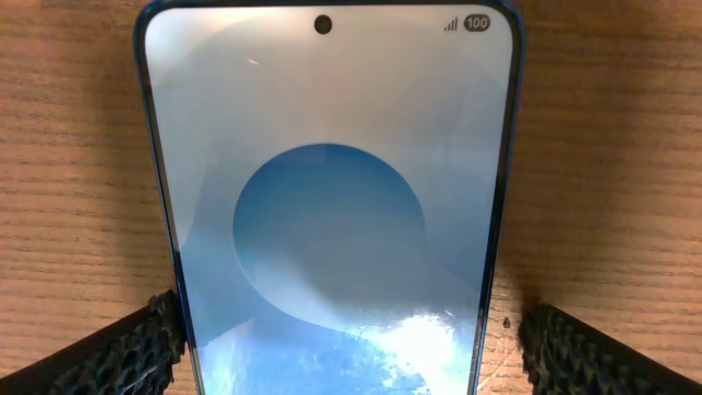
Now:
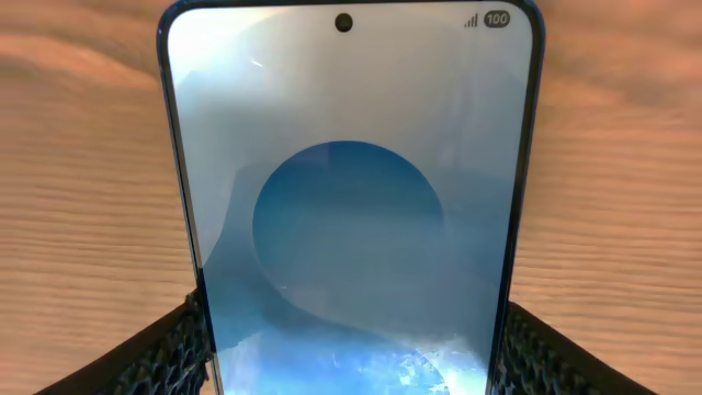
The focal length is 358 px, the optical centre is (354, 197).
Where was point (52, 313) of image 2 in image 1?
out of view
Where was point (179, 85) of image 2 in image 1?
moved
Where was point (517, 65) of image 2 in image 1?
moved
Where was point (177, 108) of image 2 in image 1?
moved
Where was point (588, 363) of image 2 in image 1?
on the gripper
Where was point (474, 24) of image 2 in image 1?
moved
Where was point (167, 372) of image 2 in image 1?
on the gripper
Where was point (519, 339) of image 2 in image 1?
on the gripper
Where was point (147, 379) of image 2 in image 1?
on the gripper
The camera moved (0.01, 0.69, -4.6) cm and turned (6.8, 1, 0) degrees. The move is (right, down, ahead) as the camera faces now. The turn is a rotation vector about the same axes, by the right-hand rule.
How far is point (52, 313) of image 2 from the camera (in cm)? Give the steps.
Same point in image 1: out of view, so can't triangulate
Depth by eye ≈ 14.3 cm
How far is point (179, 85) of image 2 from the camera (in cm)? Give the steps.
Same point in image 1: it moved, so can't triangulate
Depth by eye ≈ 7.0 cm
